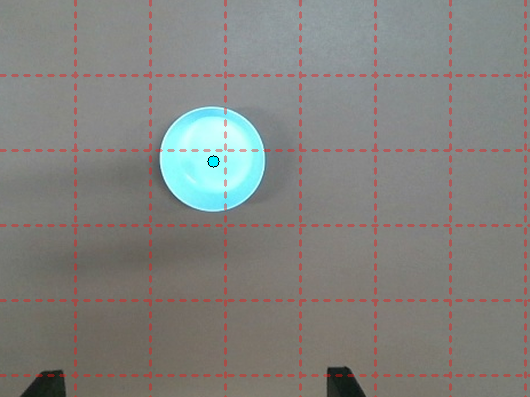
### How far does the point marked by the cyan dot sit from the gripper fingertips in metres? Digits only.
0.409

